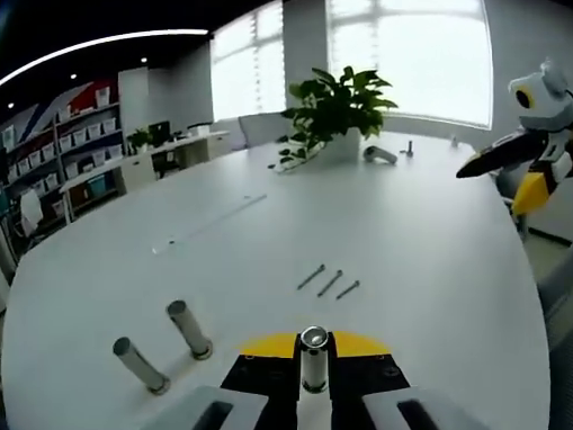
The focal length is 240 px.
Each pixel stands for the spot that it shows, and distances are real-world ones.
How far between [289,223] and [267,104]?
3126 mm

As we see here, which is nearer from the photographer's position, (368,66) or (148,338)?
(148,338)

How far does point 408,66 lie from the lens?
1.805 metres

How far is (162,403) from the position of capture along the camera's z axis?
142 mm

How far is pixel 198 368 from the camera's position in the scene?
0.596ft

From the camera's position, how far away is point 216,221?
0.470 meters

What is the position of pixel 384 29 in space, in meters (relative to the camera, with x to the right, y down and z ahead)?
(0.933, -1.940, 1.754)

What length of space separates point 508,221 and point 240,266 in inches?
21.61

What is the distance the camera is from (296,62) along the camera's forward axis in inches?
97.28

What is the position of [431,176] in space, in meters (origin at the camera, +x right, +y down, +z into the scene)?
(0.448, -0.128, 0.639)

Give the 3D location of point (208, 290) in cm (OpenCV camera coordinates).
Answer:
(-10.1, 9.5, 28.4)

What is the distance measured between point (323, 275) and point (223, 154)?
3.113 meters

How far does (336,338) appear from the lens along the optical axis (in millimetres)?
96

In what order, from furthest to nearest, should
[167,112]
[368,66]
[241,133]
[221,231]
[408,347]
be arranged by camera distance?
[167,112] → [241,133] → [368,66] → [221,231] → [408,347]

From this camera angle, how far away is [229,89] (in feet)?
11.304

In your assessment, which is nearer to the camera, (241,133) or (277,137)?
(277,137)

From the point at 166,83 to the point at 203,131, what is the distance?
2388 mm

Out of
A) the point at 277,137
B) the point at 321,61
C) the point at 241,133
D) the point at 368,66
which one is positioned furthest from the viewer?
the point at 241,133

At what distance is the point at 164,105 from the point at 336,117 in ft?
16.706

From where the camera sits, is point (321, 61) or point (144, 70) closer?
point (321, 61)

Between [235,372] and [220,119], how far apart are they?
167.43 inches

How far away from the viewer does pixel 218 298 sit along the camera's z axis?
0.270 metres

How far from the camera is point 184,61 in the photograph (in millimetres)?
3921
